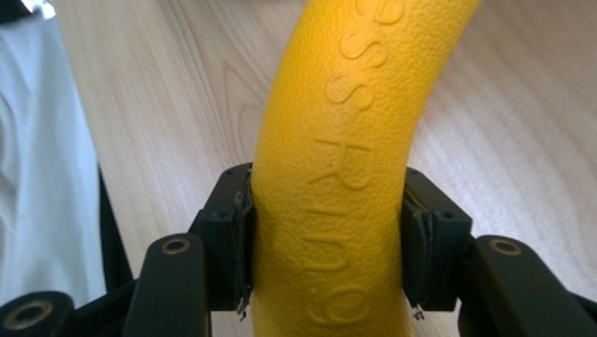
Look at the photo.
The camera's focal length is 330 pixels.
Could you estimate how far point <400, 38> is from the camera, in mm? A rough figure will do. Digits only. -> 63
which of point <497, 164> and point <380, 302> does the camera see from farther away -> point <497, 164>
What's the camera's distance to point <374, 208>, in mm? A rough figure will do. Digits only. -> 70
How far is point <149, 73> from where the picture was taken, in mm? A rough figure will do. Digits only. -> 206
